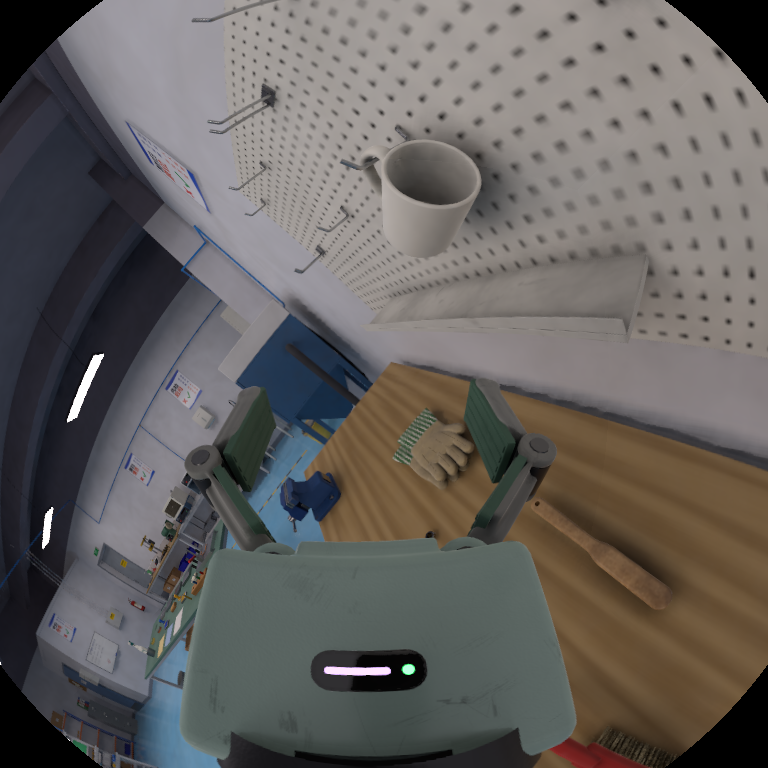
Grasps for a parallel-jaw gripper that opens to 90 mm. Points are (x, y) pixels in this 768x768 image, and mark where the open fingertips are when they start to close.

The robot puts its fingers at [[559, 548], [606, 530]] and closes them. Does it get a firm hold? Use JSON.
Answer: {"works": true}

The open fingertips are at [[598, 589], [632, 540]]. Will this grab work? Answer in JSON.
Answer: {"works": true}

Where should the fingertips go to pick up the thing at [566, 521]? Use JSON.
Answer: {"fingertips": [[587, 566], [610, 537]]}

